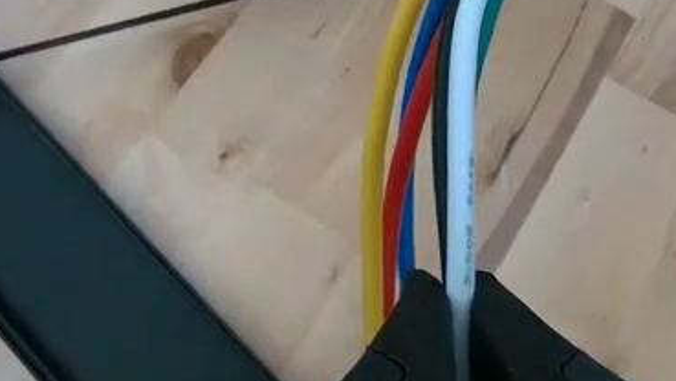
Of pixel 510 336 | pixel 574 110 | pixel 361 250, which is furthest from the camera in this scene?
pixel 574 110

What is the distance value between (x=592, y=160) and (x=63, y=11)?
0.206 meters

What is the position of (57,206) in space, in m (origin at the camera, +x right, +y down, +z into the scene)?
(-0.093, 0.005, 0.210)

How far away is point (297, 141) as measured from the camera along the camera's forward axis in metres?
0.217

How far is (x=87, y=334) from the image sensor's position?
0.197 metres

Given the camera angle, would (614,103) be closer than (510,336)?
No

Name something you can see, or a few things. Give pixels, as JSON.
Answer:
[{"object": "cables", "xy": [460, 145]}]

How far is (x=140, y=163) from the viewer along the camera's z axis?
21.7cm

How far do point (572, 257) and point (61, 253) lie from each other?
173 mm

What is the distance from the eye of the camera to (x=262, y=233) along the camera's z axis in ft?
0.680

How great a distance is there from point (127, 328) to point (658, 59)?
218mm

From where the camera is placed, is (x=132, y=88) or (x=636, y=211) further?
(x=132, y=88)

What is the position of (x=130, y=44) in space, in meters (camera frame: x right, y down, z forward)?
(-0.076, -0.054, 0.231)

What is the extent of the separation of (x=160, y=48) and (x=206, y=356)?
0.114 metres

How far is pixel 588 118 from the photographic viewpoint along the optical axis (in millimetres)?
216

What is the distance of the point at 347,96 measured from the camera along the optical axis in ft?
0.728

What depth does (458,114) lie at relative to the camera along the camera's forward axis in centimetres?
10.0

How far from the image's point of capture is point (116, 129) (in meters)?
0.221
